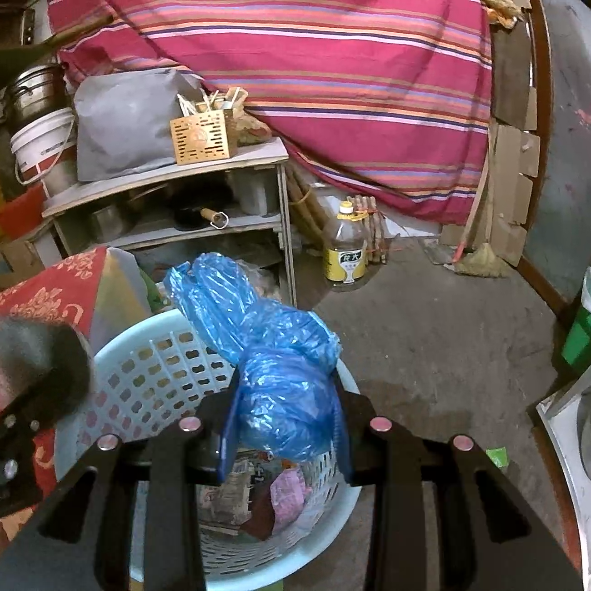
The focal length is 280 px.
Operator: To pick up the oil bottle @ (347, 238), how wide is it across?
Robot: 16.8 cm
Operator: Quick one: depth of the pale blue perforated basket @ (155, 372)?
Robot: 27.2 cm
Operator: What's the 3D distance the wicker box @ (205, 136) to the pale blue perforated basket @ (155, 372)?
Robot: 57.4 cm
